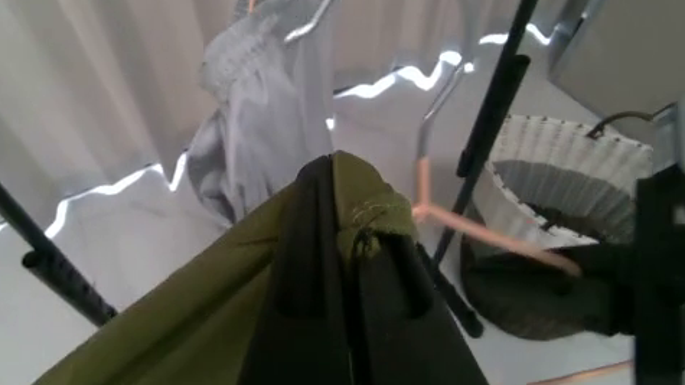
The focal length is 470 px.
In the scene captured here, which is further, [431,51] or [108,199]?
[431,51]

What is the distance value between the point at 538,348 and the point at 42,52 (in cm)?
145.1

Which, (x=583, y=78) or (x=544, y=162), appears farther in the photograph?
(x=583, y=78)

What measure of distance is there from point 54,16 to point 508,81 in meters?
0.993

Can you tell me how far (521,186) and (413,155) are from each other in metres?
0.419

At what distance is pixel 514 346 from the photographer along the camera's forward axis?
125.9 cm

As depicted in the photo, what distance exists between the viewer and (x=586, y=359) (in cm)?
124.2

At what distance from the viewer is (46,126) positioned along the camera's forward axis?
1215 mm

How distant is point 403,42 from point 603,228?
914 mm

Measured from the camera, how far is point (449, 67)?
187.6 centimetres

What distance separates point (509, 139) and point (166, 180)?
1054mm

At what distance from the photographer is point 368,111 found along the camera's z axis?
5.666 feet

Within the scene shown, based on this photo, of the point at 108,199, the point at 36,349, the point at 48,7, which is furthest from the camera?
the point at 108,199

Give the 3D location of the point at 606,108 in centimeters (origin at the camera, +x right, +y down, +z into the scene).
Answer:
(93.5, -30.0, 176.1)

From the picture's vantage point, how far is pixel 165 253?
1.362 metres

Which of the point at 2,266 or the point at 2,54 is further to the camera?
the point at 2,266

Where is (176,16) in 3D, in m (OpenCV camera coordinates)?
(-0.432, -0.460, 1.169)

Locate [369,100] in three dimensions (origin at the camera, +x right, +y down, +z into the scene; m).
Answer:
(0.098, -0.346, 1.765)

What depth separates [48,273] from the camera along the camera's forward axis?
21.26 inches

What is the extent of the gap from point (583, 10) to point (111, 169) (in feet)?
6.002

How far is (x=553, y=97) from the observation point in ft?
6.076

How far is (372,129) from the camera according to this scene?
167.3 centimetres

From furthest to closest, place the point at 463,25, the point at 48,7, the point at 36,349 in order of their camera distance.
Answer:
the point at 463,25, the point at 36,349, the point at 48,7
